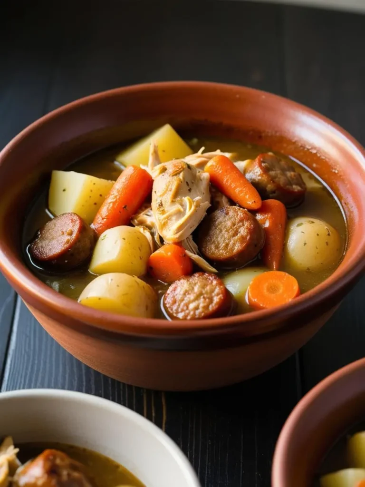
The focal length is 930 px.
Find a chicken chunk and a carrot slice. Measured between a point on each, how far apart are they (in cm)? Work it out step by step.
Chicken chunk: at (178, 199), depth ~ 46.6 cm
Carrot slice: at (272, 231), depth ~ 47.9 cm
Gap in the image plane ~ 5.1 cm
Depth gap = 47.9 - 46.6 = 1.3 cm
Total distance = sqrt(gap in the image plane**2 + depth gap**2) = sqrt(5.1**2 + 1.3**2) = 5.3 cm
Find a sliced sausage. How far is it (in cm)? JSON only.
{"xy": [197, 297], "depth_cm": 43.5}
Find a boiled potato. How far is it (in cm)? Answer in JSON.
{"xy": [120, 296], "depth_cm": 43.1}
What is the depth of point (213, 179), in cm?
49.3
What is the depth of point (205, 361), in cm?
41.3
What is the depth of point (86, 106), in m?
0.522
